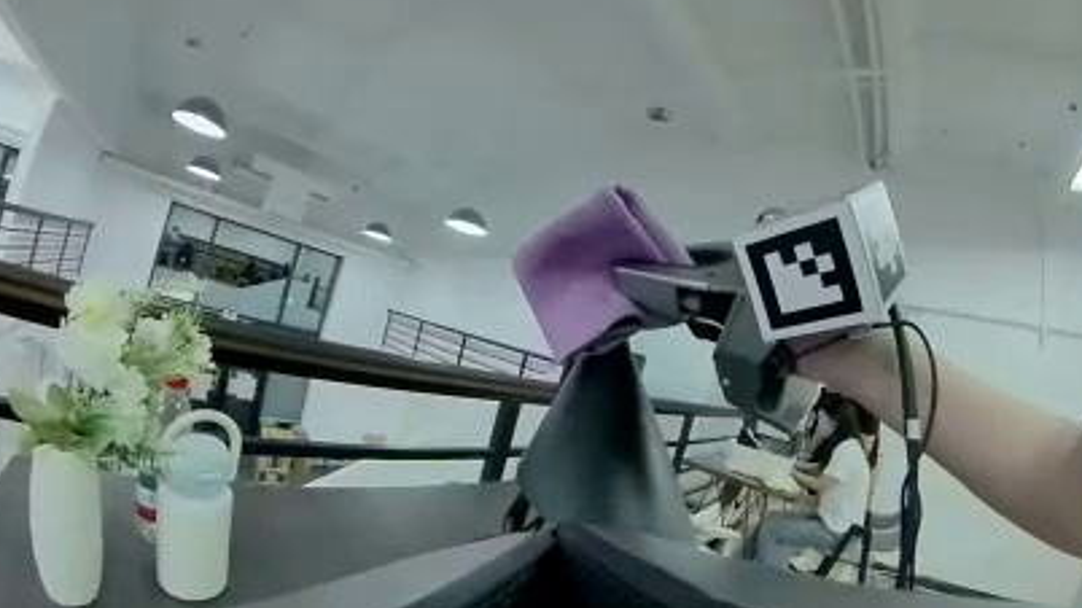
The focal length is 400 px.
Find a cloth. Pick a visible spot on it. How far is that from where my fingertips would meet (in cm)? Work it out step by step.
Where the fingertips would meet: pixel (586, 507), depth ≈ 11.0 cm
Cloth: pixel (563, 267), depth ≈ 33.9 cm
Ahead = object depth - fingertip depth = 33.9 - 11.0 = 22.9 cm
Right of the fingertips ≈ -0.4 cm
Down from the fingertips ≈ -10.0 cm
Straight-line distance = √(ahead² + right² + down²) = √(22.9² + (-0.4)² + (-10.0)²) = 25.0 cm
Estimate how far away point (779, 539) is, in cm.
191.3
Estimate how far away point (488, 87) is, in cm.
354.7
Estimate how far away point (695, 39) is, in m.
2.469
